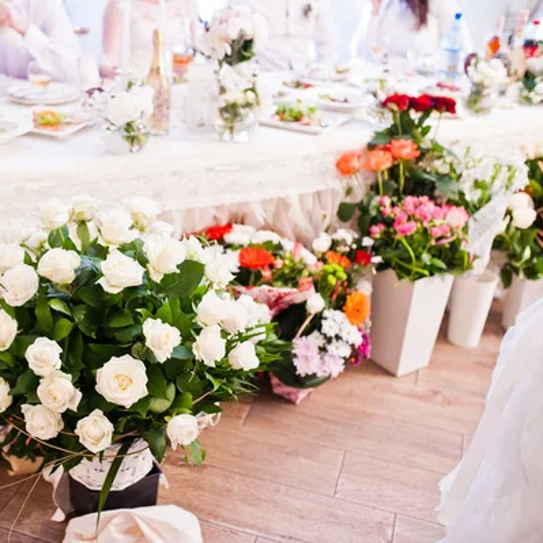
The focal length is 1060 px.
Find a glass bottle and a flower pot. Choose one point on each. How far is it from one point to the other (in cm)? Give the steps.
Glass bottle: pixel (159, 87), depth ≈ 253.6 cm
Flower pot: pixel (406, 320), depth ≈ 265.5 cm
Difference in the image plane ≈ 83.6 cm
Depth difference = 265.5 - 253.6 = 11.9 cm
Distance = √(difference in the image plane² + depth difference²) = √(83.6² + 11.9²) = 84.4 cm
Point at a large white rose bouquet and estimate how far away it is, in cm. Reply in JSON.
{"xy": [106, 336], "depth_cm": 190.9}
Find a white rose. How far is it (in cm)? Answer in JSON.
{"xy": [123, 381], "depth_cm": 181.9}
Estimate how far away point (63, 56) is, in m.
3.517
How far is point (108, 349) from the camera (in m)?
1.887
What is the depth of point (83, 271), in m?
1.890
